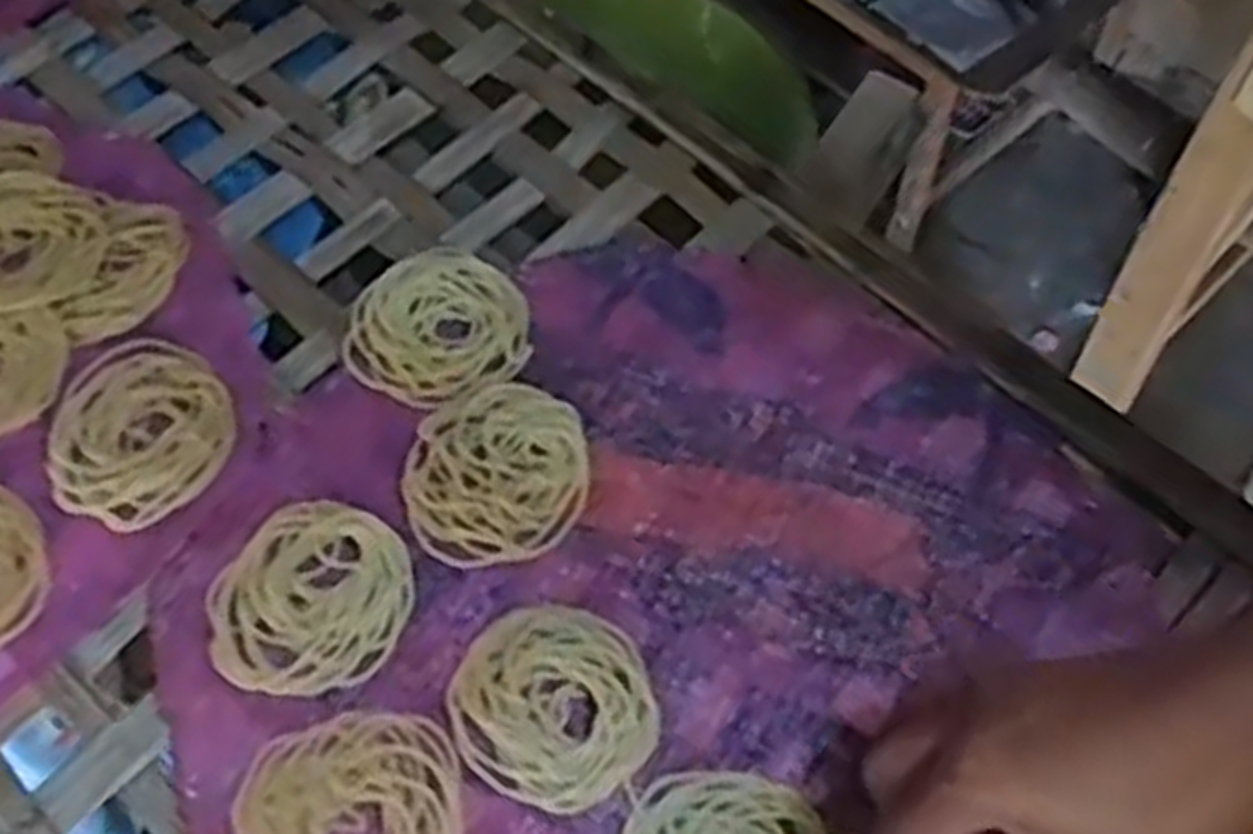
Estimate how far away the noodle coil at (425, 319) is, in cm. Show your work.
Endpoints: (341, 347), (532, 347)
Actual span ≈ 7.9 cm
Apparent span = 532 - 341 = 191 px
Focal length ≈ 1350 px
Depth = focal length × actual span / apparent span = 1350 × 7.9 / 191 = 55.8 cm
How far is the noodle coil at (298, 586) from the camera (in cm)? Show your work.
Endpoints: (207, 598), (416, 598)
Actual span ≈ 7.6 cm
Apparent span = 416 - 207 = 209 px
Depth = focal length × actual span / apparent span = 1350 × 7.6 / 209 = 49.1 cm
